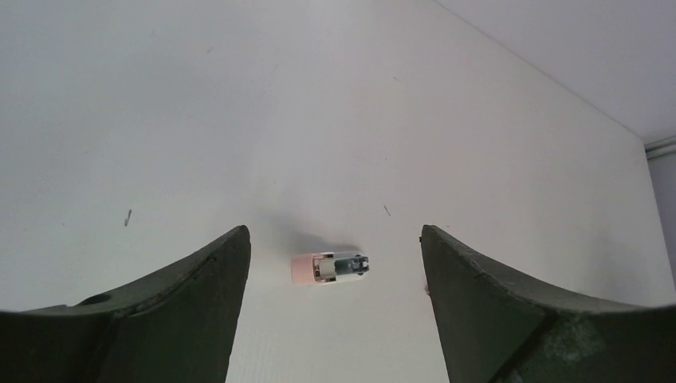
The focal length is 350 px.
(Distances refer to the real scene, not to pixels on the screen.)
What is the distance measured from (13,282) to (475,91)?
535 mm

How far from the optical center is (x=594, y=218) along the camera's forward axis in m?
0.561

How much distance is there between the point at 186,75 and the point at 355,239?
0.711 ft

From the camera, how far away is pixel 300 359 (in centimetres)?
28.5

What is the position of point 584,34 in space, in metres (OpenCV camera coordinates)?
(0.366, -0.240, 0.511)

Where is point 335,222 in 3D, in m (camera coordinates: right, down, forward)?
(-0.006, 0.027, 0.334)

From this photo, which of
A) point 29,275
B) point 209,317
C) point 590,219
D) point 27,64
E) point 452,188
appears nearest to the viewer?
point 209,317

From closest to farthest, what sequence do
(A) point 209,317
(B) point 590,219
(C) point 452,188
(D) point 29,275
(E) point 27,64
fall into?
(A) point 209,317 → (D) point 29,275 → (E) point 27,64 → (C) point 452,188 → (B) point 590,219

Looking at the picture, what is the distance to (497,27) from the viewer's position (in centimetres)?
52.0

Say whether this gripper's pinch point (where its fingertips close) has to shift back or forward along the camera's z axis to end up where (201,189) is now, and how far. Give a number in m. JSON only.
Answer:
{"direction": "forward", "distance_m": 0.135}

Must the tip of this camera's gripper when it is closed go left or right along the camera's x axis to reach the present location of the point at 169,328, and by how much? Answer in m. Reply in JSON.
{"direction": "left", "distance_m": 0.037}

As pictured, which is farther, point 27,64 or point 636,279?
point 636,279

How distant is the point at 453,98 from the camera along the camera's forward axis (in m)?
0.472

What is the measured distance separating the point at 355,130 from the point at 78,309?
1.092 feet

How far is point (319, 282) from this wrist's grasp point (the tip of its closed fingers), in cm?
15.6

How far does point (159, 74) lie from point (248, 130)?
86mm

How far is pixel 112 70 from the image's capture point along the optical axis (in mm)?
276

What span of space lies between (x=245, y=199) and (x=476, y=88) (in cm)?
38.1

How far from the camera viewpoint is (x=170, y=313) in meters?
0.079

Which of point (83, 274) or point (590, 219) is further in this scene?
point (590, 219)

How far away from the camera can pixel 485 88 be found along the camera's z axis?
51.2cm

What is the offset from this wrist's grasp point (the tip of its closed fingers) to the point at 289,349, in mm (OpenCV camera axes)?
(-40, 110, 133)

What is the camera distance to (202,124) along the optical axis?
0.299m

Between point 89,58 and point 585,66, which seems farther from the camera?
point 585,66

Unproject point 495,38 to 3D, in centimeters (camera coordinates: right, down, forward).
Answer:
(24.6, -24.8, 54.2)

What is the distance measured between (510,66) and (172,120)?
1.722 feet

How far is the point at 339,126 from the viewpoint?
368mm
